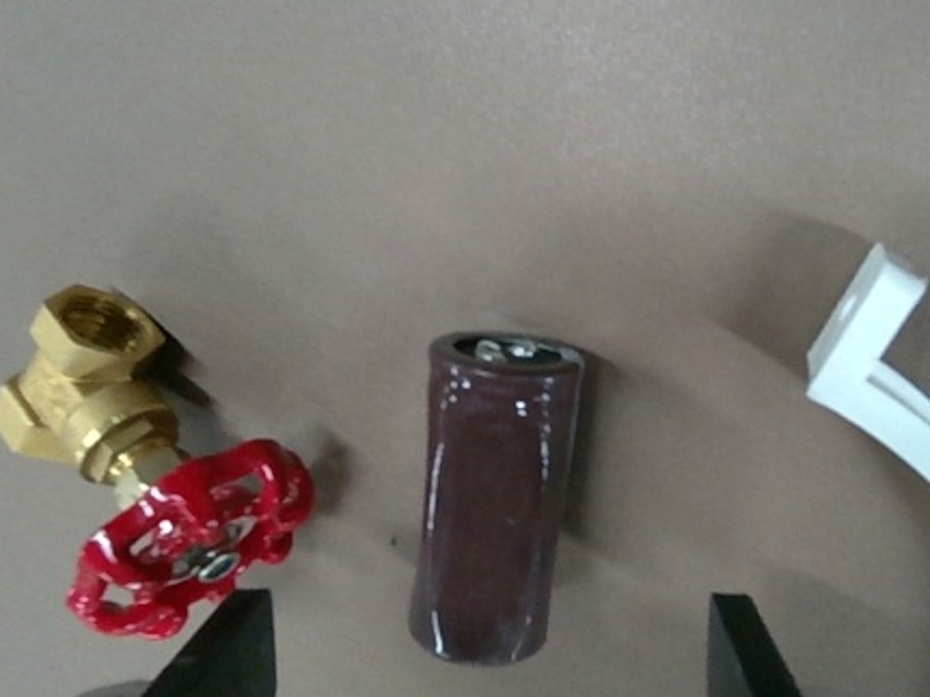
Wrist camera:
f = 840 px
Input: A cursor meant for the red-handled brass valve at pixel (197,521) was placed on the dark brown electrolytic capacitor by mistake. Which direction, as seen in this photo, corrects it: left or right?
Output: left
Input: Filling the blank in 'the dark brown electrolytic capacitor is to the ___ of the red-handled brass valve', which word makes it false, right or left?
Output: left
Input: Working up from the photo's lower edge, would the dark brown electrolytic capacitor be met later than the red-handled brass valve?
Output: yes
